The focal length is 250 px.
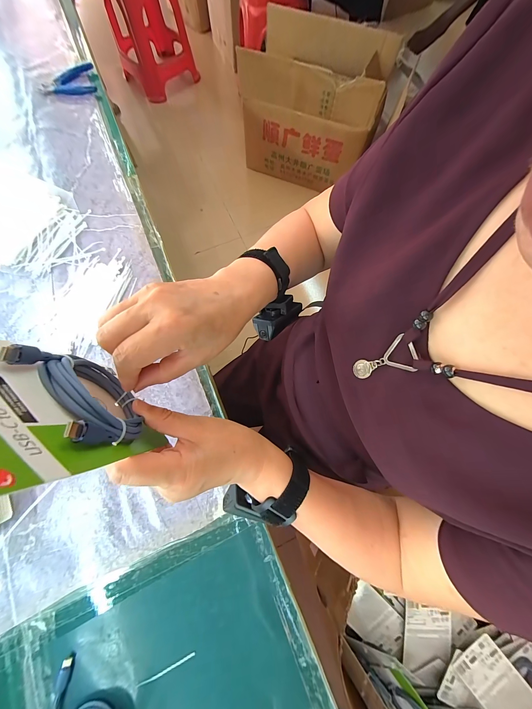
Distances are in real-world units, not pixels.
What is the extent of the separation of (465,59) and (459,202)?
0.080m

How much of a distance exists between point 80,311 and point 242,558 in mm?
410

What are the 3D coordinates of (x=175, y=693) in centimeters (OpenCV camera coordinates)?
(-9.9, 37.0, 26.9)

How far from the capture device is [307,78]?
0.966 meters

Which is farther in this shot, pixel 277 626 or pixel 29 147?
pixel 29 147

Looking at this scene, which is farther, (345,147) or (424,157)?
(345,147)

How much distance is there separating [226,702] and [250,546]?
14.0cm

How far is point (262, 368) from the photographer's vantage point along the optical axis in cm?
49.8

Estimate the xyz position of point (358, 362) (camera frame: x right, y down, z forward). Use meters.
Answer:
(0.093, 0.008, 0.246)

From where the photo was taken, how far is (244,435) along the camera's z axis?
0.717 feet

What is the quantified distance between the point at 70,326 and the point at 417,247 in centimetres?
44.5

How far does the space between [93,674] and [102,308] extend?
44.2cm

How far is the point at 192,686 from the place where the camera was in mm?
270

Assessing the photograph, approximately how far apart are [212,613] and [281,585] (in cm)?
8.5

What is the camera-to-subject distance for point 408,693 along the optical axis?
509mm

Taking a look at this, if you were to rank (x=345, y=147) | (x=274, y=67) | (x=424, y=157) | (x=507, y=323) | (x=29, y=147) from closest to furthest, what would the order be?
(x=507, y=323), (x=424, y=157), (x=29, y=147), (x=274, y=67), (x=345, y=147)

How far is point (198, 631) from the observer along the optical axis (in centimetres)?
28.4

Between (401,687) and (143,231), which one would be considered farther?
(401,687)

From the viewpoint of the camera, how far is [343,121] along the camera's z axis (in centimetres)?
104.6

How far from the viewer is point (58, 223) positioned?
1.331 ft

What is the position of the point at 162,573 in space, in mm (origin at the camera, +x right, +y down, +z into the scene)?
(-125, 264, 296)

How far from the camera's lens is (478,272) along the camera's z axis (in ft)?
0.504

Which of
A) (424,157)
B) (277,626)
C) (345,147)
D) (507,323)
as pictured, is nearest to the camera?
(507,323)
